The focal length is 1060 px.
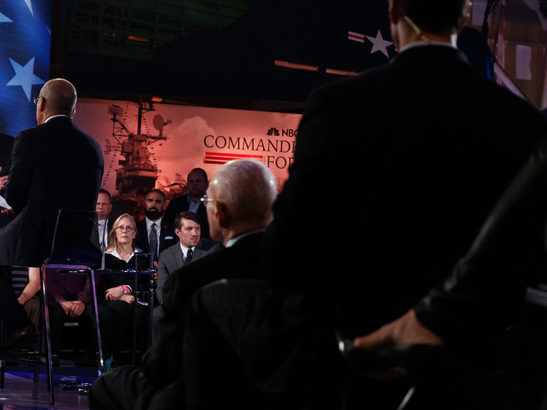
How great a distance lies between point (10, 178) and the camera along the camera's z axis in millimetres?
4926

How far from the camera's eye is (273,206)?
183 cm

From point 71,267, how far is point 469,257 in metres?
3.68

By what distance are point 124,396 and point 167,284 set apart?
35 centimetres

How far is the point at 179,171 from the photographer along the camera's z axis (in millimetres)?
10836

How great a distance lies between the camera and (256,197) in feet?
8.16

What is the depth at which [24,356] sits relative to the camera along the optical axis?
5.85m

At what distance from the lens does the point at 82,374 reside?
684cm

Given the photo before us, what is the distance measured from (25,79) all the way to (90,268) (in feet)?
14.6

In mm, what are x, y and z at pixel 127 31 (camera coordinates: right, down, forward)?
(-1341, -1596, 9725)

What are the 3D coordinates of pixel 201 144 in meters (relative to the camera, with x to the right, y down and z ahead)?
(-0.74, -0.63, 10.93)

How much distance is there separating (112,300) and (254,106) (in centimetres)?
427

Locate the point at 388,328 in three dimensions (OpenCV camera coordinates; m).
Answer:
(0.17, 0.19, 1.61)

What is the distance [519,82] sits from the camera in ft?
43.7

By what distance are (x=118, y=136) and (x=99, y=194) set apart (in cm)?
162

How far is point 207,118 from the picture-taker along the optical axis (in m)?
11.0

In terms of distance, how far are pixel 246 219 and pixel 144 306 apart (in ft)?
18.0

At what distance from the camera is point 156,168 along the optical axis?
35.3 ft
